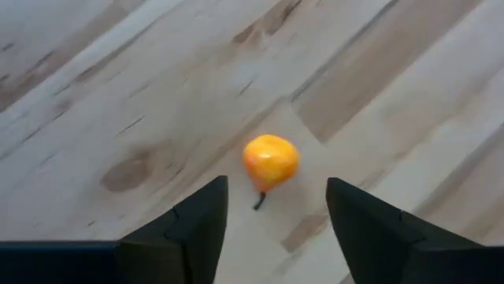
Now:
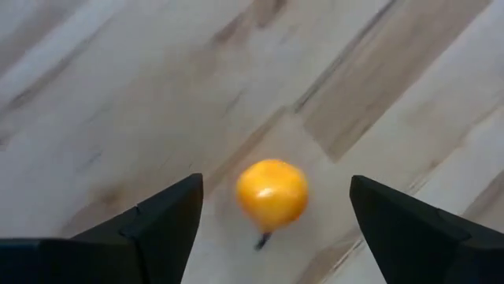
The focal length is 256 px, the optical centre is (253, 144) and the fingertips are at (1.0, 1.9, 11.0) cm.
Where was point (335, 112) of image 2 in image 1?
[323, 104]
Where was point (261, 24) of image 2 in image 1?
[270, 30]
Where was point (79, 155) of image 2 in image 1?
[124, 120]
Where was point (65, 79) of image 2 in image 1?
[120, 61]
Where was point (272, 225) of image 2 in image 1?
[268, 186]
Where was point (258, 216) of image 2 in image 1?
[258, 179]
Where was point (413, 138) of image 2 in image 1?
[384, 132]
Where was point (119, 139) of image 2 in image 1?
[155, 110]
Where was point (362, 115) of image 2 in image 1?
[344, 109]
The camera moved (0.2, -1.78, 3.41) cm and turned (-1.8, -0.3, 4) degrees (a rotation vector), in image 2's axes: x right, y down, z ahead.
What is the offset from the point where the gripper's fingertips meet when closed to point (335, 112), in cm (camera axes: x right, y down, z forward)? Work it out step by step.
In image 1: (323, 104)
Lens distortion: small
With the camera's turn undone = (323, 104) rotated by (1.8, 0.3, -4) degrees = (322, 91)
Shift in y = 91 - 112 = -21 px
Pixels from centre = 91 - 144 = -53 px
Depth = (focal length × move down - pixels from centre × move ahead) / shift = (256 × (-1.78) - (-53) × 3.41) / (-21) = (-455.68 - (-180.73)) / (-21) = -274.95 / (-21) = 13.1 cm
Right of the camera = (x - centre x) × depth / focal length = (335 - 253) × 13.1 / 256 = 4.2 cm
Down from the camera = (y - centre y) × depth / focal length = (112 - 144) × 13.1 / 256 = -1.6 cm
Offset = (right, down, depth) - fingertips = (4.2, -1.6, 13.1) - (1.0, 1.9, 11.0) = (3.2, -3.5, 2.1) cm
Would the fingertips close on that exact spot? no
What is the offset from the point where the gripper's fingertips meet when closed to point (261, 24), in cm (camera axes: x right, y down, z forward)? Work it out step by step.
In image 1: (270, 30)
Lens distortion: small
With the camera's turn undone = (270, 30) rotated by (1.8, 0.3, -4) degrees = (263, 19)
Shift in y = 19 - 24 = -5 px, too small to triangulate
Depth by eye ≈ 11.9 cm
Right of the camera = (x - centre x) × depth / focal length = (261 - 253) × 11.9 / 256 = 0.4 cm
Down from the camera = (y - centre y) × depth / focal length = (24 - 144) × 11.9 / 256 = -5.6 cm
Offset = (right, down, depth) - fingertips = (0.4, -5.6, 11.9) - (1.0, 1.9, 11.0) = (-0.6, -7.5, 0.9) cm
Would the fingertips close on that exact spot? no
